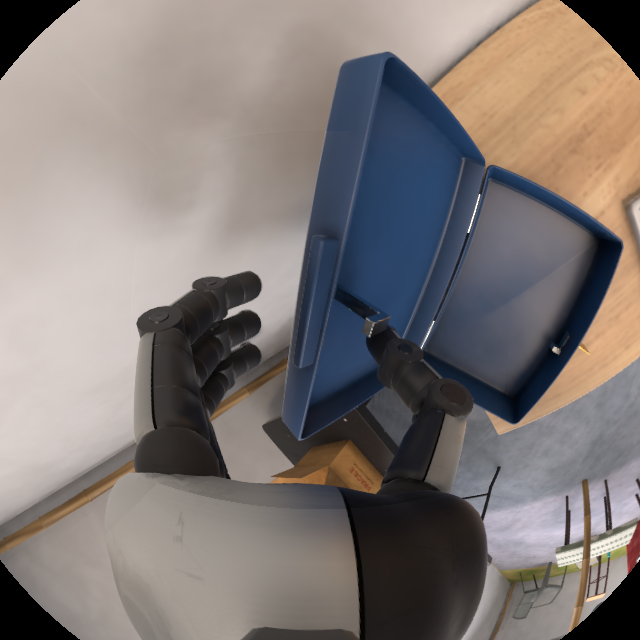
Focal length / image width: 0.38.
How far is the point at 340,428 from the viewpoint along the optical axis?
0.792 meters

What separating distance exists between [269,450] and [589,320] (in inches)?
57.52

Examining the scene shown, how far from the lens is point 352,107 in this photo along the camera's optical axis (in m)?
0.070

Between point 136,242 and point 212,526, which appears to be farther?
point 136,242

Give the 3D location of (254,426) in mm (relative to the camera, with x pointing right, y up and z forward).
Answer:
(-382, -621, 1278)

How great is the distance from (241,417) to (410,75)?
146.3 cm

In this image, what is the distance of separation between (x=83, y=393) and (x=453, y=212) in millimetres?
558

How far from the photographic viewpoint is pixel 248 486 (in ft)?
0.109

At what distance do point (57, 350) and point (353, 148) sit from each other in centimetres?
32.3

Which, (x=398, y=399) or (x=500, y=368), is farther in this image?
(x=398, y=399)

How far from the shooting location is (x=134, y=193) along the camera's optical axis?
119 mm

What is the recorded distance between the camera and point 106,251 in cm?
13.6

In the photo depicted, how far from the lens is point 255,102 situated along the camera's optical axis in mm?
119

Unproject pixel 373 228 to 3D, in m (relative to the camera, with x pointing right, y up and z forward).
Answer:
(0.033, 0.056, 0.139)

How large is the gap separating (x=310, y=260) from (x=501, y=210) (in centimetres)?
24.8

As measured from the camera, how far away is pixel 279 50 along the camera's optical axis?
0.275 feet

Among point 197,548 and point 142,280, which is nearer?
point 197,548

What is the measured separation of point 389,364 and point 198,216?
0.203 meters

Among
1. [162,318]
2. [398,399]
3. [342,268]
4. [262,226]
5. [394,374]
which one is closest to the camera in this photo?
[162,318]

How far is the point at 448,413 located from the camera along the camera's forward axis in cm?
7.8

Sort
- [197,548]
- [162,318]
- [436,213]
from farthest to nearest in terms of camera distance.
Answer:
[436,213] > [162,318] > [197,548]

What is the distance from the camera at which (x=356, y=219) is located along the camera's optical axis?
12.5cm

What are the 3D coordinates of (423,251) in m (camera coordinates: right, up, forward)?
(0.093, 0.062, 0.198)
